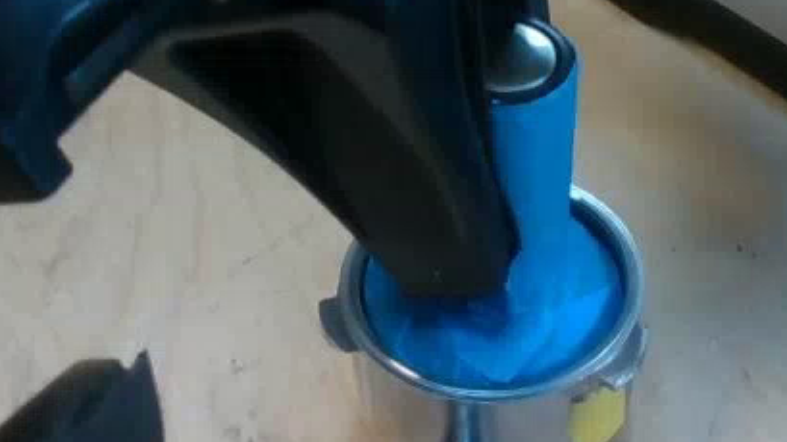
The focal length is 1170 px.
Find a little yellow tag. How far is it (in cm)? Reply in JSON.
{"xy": [599, 416], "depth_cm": 22.2}
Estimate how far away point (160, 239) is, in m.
0.295
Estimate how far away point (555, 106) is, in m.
0.187
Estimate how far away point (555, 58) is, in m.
0.191
